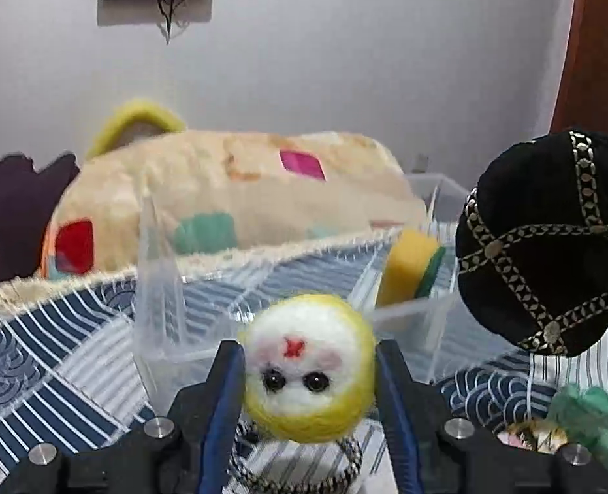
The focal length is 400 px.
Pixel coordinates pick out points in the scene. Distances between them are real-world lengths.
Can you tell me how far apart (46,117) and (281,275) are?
137.9 centimetres

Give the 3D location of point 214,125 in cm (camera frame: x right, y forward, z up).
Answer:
(-34.6, 147.6, 46.7)

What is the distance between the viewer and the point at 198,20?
1.237 meters

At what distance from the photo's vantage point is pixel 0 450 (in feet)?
0.534

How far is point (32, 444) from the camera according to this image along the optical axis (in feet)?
0.572

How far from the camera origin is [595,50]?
1531mm

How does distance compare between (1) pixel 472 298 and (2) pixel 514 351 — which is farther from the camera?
(2) pixel 514 351

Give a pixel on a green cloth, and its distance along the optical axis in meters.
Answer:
(603,424), 0.166 meters

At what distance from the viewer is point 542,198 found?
0.126 metres

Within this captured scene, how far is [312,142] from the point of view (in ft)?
2.840

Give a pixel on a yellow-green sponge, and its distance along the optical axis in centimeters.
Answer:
(409,263), 23.8 centimeters

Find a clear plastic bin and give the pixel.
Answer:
(189, 357)

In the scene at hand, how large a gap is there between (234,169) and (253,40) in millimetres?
897

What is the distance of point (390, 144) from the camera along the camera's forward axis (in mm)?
1785

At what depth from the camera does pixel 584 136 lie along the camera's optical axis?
0.369ft

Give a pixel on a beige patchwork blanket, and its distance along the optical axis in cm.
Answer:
[232, 194], 65.1 cm

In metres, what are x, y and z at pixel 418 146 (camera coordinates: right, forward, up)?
(0.549, 1.842, 0.485)

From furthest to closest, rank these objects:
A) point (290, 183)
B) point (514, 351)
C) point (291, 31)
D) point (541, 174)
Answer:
point (291, 31), point (290, 183), point (514, 351), point (541, 174)

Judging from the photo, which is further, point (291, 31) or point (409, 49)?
point (409, 49)

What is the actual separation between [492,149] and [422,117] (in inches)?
21.82

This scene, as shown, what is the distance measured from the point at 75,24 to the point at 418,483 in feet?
5.064
